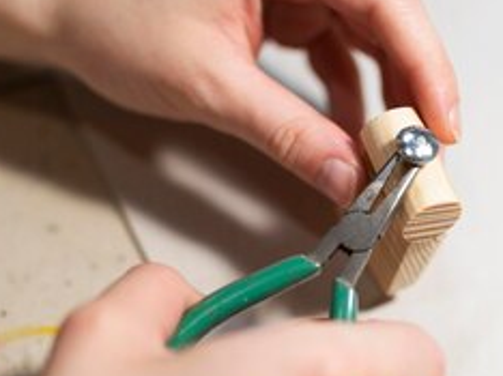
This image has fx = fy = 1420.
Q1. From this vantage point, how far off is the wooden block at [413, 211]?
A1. It's roughly 33.7 centimeters from the lens.

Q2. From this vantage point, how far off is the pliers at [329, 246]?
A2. It's roughly 34.2 centimeters from the lens.

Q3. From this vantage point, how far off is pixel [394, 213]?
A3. It's roughly 34.4 centimeters from the lens.

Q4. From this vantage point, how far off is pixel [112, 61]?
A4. It's roughly 37.9 centimeters from the lens.

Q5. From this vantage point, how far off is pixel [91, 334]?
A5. It's roughly 29.4 centimeters from the lens.

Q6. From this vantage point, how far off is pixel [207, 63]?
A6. It's roughly 36.4 centimeters from the lens.

